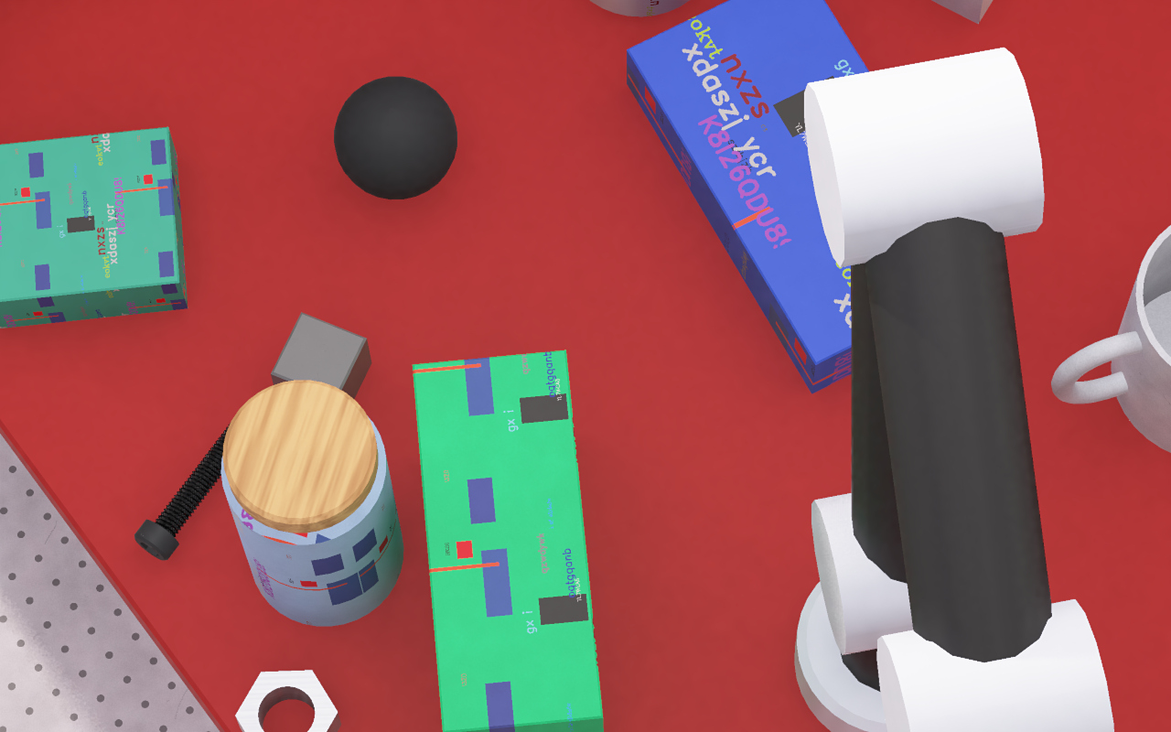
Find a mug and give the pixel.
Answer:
(1133, 353)

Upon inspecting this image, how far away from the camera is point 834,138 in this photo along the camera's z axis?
1.155 meters

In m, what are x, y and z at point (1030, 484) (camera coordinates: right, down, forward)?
(0.152, 0.040, 1.185)

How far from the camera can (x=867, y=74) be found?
1.180 metres

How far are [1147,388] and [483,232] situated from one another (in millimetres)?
314

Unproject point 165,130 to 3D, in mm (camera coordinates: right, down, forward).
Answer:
(-193, -108, 1592)

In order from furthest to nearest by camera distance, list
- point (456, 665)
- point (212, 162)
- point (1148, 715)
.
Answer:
point (212, 162)
point (1148, 715)
point (456, 665)

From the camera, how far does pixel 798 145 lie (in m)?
1.579

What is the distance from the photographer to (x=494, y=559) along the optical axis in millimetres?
1435

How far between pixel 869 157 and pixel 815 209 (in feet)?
1.356

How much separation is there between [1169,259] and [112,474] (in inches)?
19.03

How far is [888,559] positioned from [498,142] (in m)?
0.361

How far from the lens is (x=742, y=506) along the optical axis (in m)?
1.555

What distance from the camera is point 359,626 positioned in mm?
1537

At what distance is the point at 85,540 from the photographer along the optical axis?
1556 mm

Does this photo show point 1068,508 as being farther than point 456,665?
Yes

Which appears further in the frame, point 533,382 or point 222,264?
point 222,264

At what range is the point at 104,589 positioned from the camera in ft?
7.872

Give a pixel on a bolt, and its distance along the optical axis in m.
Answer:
(181,505), 1.545 m
